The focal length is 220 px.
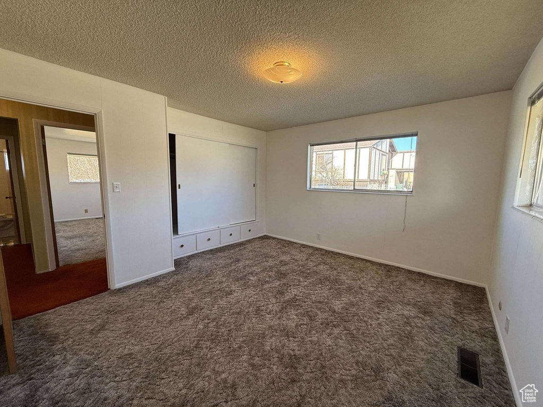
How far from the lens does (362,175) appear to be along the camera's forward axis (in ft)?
12.7

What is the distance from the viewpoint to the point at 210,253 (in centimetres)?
404

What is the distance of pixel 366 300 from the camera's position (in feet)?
8.23

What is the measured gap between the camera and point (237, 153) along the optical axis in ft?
15.2

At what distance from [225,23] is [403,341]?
288cm

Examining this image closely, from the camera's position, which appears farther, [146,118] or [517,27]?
[146,118]

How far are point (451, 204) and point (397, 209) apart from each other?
0.67m

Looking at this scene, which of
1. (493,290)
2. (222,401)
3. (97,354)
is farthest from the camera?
(493,290)

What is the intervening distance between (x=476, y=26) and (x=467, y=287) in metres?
2.88

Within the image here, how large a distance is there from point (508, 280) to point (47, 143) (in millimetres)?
10030

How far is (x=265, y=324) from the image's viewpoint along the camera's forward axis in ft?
6.84

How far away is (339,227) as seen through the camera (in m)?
4.13

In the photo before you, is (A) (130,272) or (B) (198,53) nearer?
(B) (198,53)

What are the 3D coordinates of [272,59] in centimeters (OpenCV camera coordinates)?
(1, -132, 200)

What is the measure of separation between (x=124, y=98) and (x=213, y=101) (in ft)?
3.55

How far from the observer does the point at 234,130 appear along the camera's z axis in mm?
4461

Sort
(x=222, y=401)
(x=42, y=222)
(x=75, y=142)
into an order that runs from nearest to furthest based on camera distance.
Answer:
(x=222, y=401) → (x=42, y=222) → (x=75, y=142)

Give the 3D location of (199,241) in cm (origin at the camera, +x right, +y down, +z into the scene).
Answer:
(-134, 72, 407)

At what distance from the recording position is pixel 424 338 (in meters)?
1.92

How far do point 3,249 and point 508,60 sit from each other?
26.4 feet

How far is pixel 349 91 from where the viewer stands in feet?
8.89

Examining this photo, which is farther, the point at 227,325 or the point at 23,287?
the point at 23,287

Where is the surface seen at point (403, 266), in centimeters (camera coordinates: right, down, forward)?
(207, 100, 344)
